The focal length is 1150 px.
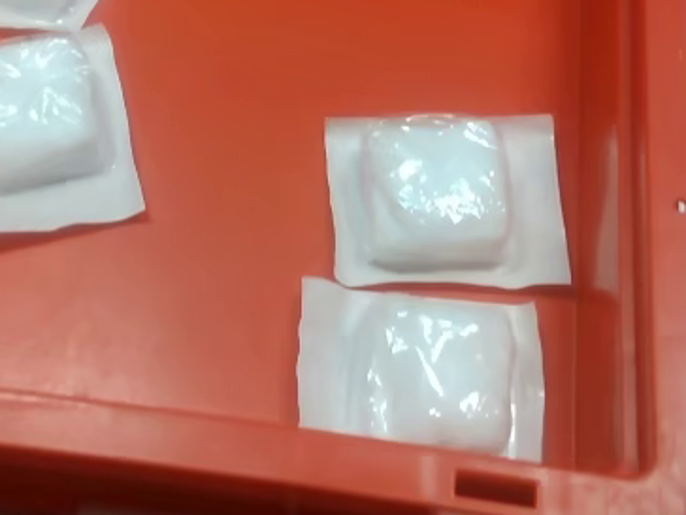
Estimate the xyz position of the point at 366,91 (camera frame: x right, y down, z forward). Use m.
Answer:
(0.010, -0.066, 0.457)

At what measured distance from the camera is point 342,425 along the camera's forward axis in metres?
0.382

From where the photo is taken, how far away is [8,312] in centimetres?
41.0

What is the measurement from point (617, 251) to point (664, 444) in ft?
0.238

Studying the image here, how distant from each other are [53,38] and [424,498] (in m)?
0.231

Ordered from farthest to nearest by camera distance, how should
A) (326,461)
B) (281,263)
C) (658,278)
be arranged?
(281,263) → (658,278) → (326,461)

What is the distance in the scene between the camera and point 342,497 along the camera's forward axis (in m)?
0.315

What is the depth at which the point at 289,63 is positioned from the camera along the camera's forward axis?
1.515ft

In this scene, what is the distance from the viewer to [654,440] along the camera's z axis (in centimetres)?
32.1

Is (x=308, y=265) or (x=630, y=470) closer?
(x=630, y=470)

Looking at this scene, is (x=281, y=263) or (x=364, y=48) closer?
(x=281, y=263)

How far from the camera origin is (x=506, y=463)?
1.039 ft

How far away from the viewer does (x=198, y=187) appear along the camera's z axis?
0.435 metres

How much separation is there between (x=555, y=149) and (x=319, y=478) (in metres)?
0.184

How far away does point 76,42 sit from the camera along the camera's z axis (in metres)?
0.434

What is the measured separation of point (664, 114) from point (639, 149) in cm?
1.4

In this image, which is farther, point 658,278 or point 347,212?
point 347,212

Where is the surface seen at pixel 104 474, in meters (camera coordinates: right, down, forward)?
(-0.067, 0.060, 0.324)

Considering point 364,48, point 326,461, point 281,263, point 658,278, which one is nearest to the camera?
point 326,461

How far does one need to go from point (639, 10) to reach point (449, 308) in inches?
4.71

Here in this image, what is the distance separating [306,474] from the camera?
313 mm

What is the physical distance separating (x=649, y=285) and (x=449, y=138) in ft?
0.333

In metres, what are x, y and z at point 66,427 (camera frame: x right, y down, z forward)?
(-0.076, 0.046, 0.316)
